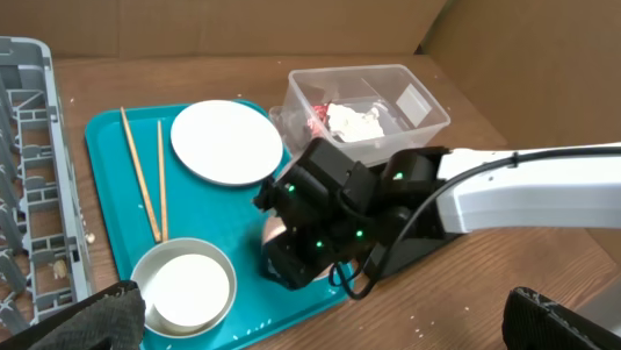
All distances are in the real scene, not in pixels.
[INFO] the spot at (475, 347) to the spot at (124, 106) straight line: 694 mm
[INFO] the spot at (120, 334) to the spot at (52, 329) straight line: 21 mm
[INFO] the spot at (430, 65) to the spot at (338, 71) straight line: 506 mm
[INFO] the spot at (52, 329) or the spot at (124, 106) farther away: The spot at (124, 106)
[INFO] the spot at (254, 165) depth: 645 mm
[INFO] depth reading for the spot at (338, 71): 746 mm
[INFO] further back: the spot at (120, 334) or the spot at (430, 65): The spot at (430, 65)
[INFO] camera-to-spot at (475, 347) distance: 588 mm
